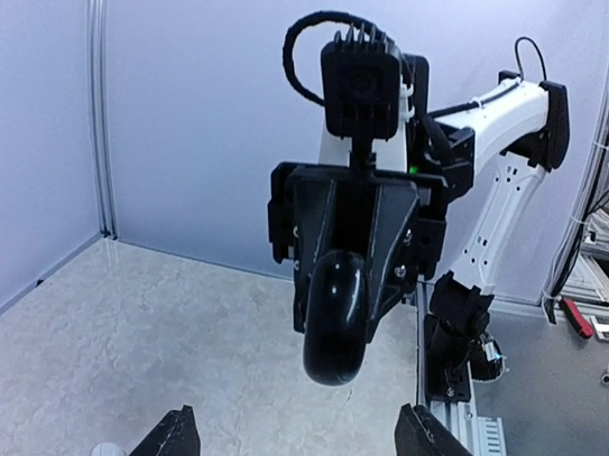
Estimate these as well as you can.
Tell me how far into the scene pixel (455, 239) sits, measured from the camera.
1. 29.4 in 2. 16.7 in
1.
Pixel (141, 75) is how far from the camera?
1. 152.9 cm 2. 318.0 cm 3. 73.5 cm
3.
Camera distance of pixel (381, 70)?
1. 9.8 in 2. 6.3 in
2.
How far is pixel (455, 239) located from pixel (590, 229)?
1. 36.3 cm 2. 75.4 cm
2.
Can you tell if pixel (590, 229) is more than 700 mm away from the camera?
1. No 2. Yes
2.
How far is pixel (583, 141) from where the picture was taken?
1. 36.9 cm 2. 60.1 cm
2.
